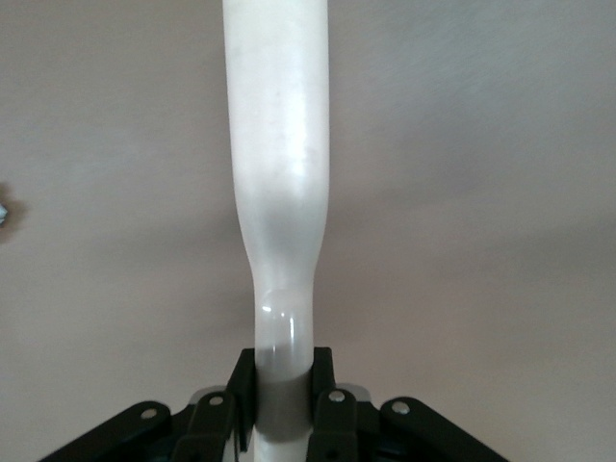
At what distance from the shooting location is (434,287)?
28.5 centimetres

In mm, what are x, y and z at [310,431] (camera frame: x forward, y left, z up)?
(138, 0, -74)

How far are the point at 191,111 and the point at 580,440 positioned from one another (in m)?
0.402

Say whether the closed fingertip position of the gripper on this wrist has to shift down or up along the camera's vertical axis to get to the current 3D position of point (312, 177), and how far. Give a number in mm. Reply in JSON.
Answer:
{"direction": "up", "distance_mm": 81}

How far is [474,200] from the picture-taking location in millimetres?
264

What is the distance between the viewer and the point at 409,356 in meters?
0.302

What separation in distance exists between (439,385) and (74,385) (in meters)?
0.339

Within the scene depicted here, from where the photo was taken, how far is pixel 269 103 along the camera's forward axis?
0.140 m

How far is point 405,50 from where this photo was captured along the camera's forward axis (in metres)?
0.246

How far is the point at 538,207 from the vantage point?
258mm

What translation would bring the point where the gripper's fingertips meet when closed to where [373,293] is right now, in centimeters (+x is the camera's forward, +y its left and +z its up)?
(12.9, -6.1, 1.2)

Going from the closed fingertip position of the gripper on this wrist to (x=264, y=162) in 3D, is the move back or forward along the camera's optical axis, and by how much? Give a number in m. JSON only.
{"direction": "back", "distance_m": 0.021}

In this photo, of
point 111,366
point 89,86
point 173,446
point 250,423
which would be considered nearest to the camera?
point 173,446

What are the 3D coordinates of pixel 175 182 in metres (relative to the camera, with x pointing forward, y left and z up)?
(0.291, 0.106, 0.039)

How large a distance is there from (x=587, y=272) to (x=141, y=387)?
384mm

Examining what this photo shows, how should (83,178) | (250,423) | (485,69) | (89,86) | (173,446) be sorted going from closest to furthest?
(173,446)
(250,423)
(485,69)
(89,86)
(83,178)

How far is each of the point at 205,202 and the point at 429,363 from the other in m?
0.221

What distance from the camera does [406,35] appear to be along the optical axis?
244 mm

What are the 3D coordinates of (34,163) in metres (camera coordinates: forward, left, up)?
(0.303, 0.227, 0.057)

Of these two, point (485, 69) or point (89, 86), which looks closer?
point (485, 69)

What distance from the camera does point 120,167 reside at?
0.294m

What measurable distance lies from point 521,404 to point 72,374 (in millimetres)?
402

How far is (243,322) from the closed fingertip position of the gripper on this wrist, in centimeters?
15.8

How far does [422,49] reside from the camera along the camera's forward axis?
24.5 centimetres

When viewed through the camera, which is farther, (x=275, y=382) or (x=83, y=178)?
(x=83, y=178)

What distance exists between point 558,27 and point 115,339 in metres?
0.415
